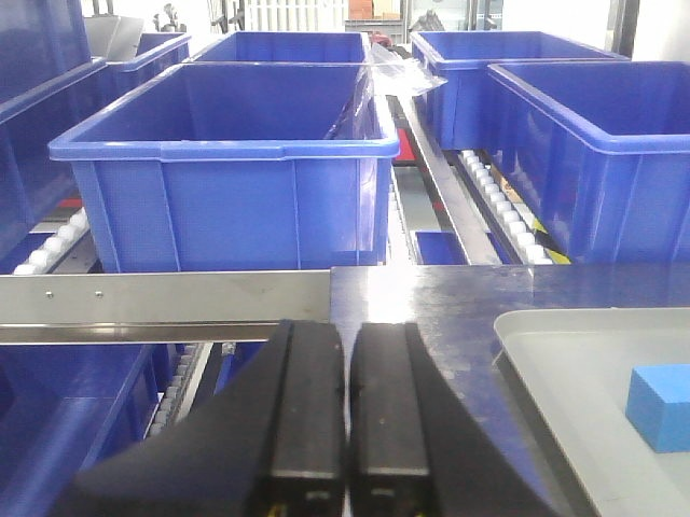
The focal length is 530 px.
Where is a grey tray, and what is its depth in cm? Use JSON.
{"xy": [561, 361], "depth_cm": 38.7}
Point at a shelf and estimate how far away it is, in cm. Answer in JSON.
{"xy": [163, 296], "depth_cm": 59.7}
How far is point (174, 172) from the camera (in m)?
0.534
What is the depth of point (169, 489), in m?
0.060
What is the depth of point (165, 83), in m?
0.832
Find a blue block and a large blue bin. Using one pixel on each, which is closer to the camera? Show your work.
Blue block: at (660, 404), depth ≈ 29.2 cm
Large blue bin: at (228, 162), depth ≈ 52.9 cm
Depths: 29.2 < 52.9
Closer: blue block
